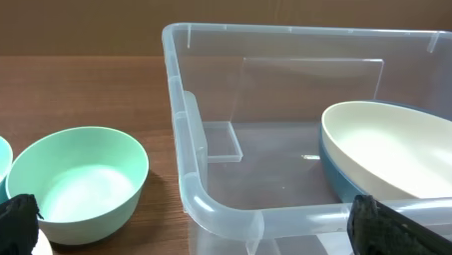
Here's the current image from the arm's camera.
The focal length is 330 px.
Is the right half of the image free of the part of the white bowl seen at <410, 155>? Return JSON.
Answer:
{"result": "no"}
Is the pixel column number of the green bowl seen at <80, 169> higher than that of the image's centre column? Return JSON.
Answer:
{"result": "no"}
